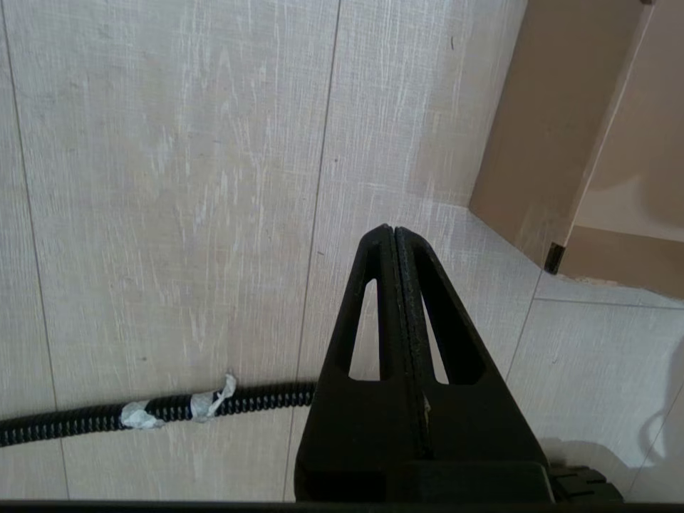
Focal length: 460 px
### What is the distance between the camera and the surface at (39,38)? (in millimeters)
About 298 mm.

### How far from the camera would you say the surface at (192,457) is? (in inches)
About 17.2 in.

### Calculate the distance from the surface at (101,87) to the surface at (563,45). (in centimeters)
About 29.3 cm.

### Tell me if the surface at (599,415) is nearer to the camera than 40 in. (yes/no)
Yes.

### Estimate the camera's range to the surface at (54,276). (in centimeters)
About 35.8 cm.

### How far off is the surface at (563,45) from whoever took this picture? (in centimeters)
About 27.0 cm.

